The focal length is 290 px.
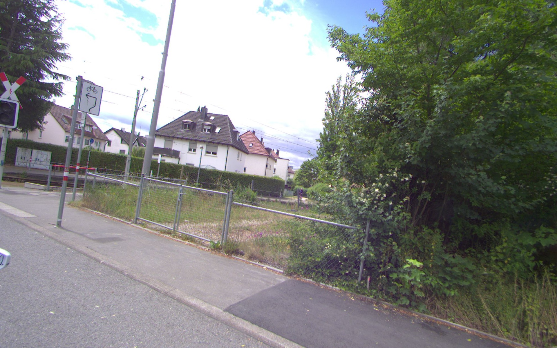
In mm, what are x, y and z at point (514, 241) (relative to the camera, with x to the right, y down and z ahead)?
(3414, 835, 4161)

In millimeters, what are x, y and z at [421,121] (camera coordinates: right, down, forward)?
(2255, -925, 4552)

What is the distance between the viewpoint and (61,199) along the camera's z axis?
1007 centimetres

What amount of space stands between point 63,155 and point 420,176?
2686 cm

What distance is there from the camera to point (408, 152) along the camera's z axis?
4063 millimetres

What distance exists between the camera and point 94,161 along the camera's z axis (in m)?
24.1

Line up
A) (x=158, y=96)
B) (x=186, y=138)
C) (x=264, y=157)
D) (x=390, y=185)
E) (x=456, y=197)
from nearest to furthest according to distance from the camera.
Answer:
(x=390, y=185) → (x=456, y=197) → (x=158, y=96) → (x=186, y=138) → (x=264, y=157)

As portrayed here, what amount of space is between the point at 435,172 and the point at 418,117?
38.8 inches

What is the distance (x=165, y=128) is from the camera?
42013mm

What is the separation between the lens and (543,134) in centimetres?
397

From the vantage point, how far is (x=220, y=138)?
133 feet

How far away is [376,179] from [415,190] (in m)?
0.79

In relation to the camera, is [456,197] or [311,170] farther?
[311,170]

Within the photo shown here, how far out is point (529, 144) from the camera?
4.51 metres

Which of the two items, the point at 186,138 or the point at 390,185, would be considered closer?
the point at 390,185

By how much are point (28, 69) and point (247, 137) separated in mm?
38815

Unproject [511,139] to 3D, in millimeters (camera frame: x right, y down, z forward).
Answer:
(3364, -586, 4152)

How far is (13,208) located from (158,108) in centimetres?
704

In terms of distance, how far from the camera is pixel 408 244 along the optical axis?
412 cm

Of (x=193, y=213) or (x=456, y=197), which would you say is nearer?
(x=456, y=197)

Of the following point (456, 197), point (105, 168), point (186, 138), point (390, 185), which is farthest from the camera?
point (186, 138)

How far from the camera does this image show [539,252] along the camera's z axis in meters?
4.60

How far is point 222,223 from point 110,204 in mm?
3176
